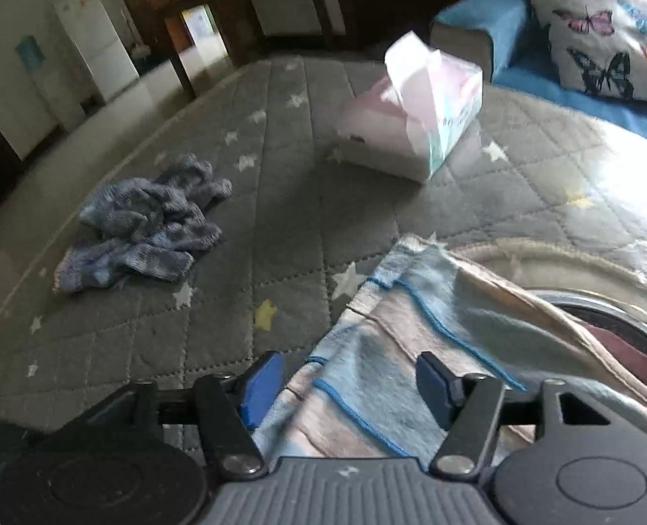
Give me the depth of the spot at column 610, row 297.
17.9 cm, roughly.
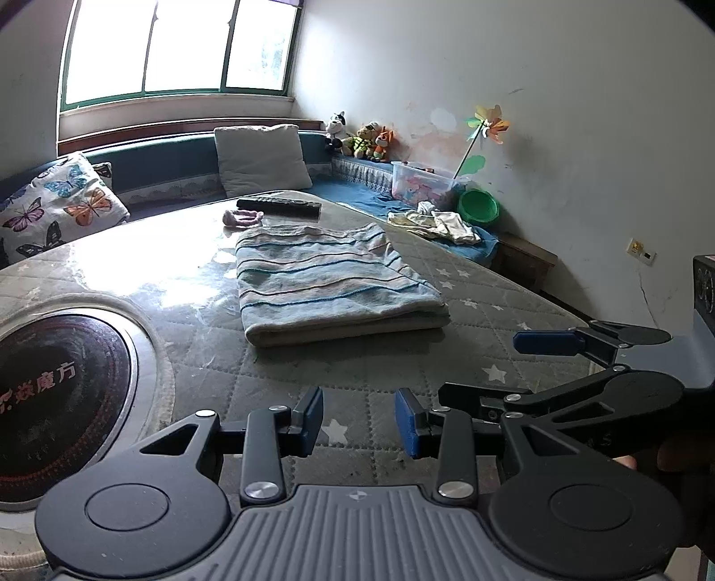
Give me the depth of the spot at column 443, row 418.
10.2 cm, roughly.
